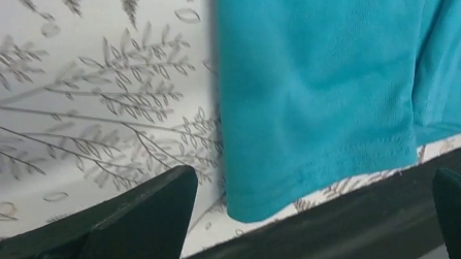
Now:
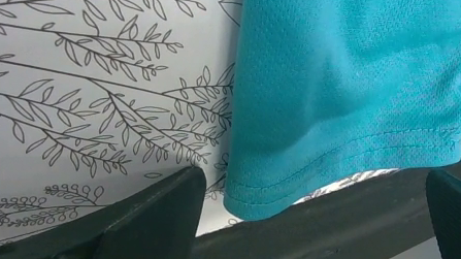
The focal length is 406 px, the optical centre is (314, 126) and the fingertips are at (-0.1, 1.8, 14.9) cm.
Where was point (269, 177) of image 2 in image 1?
[258, 185]
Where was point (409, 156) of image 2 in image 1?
[373, 163]
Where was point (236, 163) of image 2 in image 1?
[231, 176]
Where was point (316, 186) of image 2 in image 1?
[300, 193]
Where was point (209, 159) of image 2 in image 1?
[212, 178]
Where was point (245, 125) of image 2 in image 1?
[232, 145]
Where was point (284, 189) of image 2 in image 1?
[272, 194]
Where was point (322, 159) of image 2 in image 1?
[300, 170]
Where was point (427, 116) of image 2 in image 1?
[382, 128]
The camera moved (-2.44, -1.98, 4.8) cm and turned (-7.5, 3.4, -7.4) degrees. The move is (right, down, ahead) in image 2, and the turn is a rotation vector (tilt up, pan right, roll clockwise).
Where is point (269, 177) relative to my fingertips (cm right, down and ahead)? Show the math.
Match in image 1: (258, 185)
Lens distortion: small
Without the rotation = (258, 185) rotated by (7.5, -3.4, 7.4) degrees = (230, 123)
Parallax in y = 123 - 177 = -54 px
Pixels from centre = 123 - 126 = -3 px
Depth = (focal length · move down - pixels from centre · move ahead) / parallax = (406 · (-1.98) - (-3) · 4.8) / (-54) = (-803.88 - (-14.4)) / (-54) = -789.48 / (-54) = 14.6 cm
Right of the camera = (x - centre x) · depth / focal length = (269 - 314) · 14.6 / 406 = -1.6 cm
Down from the camera = (y - centre y) · depth / focal length = (177 - 126) · 14.6 / 406 = 1.8 cm
From the fingertips = (right, down, depth) - fingertips = (-1.6, 1.8, 14.6) - (-0.1, 1.8, 14.9) = (-1.5, 0.0, -0.3) cm
Between the fingers? yes
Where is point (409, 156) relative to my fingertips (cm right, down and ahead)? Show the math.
Match in image 1: (373, 163)
Lens distortion: small
Without the rotation = (373, 163) rotated by (7.5, -3.4, 7.4) degrees = (347, 115)
Parallax in x = 347 - 409 = -62 px
Pixels from centre = 347 - 314 = 33 px
Depth = (focal length · move right - pixels from centre · move ahead) / parallax = (406 · (-2.44) - 33 · 4.8) / (-62) = (-990.64 - 158.4) / (-62) = -1149.04 / (-62) = 18.5 cm
Right of the camera = (x - centre x) · depth / focal length = (409 - 314) · 18.5 / 406 = 4.3 cm
Down from the camera = (y - centre y) · depth / focal length = (156 - 126) · 18.5 / 406 = 1.4 cm
From the fingertips = (right, down, depth) - fingertips = (4.3, 1.4, 18.5) - (-0.1, 1.8, 14.9) = (4.4, -0.4, 3.6) cm
Between the fingers? no
